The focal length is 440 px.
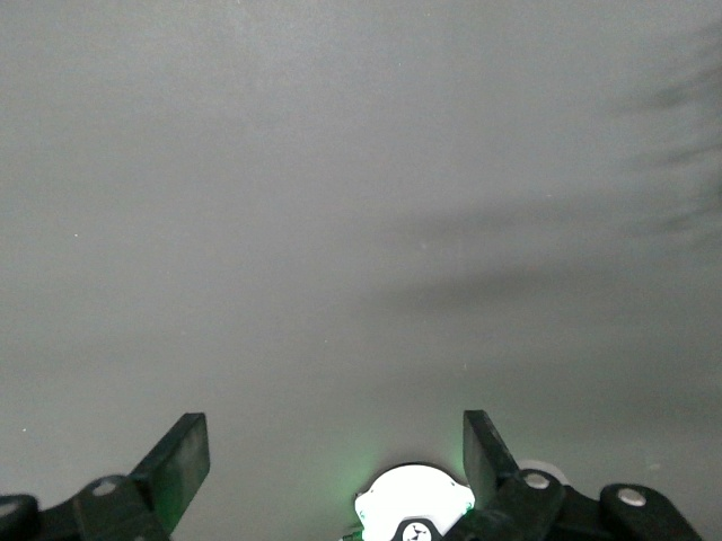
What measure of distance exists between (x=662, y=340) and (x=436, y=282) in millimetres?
316

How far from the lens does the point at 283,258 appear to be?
548 millimetres

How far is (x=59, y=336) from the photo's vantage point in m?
0.593

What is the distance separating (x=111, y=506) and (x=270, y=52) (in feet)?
1.553

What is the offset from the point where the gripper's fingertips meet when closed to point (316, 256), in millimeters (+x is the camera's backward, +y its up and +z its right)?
(-382, 86, -50)

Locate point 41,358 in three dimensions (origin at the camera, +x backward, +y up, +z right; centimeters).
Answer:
(-60.6, -11.7, -45.2)

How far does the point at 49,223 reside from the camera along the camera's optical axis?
0.538m

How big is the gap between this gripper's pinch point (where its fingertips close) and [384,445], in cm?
51.9

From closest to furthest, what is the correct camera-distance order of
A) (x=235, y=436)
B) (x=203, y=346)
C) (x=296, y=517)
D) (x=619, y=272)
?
1. (x=619, y=272)
2. (x=203, y=346)
3. (x=235, y=436)
4. (x=296, y=517)

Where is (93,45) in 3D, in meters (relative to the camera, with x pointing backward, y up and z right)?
(-0.469, 0.249, -0.294)

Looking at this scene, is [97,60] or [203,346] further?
[203,346]

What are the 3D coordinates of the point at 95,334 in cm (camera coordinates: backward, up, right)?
(-59.1, -8.0, -36.7)

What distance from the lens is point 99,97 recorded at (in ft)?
1.597

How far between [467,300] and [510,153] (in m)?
0.186

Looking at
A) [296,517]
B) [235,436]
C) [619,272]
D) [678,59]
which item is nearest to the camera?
[678,59]

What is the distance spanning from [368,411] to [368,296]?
0.587 ft

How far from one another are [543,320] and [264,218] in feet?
1.243

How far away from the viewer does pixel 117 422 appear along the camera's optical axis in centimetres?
64.1

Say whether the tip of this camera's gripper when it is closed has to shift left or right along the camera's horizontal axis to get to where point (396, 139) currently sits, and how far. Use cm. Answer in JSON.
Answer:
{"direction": "right", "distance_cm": 4.7}

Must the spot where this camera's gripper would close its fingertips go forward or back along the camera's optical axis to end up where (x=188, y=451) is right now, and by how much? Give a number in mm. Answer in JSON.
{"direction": "back", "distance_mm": 29}

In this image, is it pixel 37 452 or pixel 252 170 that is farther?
pixel 37 452

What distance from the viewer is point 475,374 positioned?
1.964ft

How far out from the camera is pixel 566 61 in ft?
1.520

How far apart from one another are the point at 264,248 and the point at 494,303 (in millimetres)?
300

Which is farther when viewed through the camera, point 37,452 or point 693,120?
point 37,452

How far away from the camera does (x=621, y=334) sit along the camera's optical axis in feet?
1.880

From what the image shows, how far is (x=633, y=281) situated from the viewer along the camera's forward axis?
1.795ft
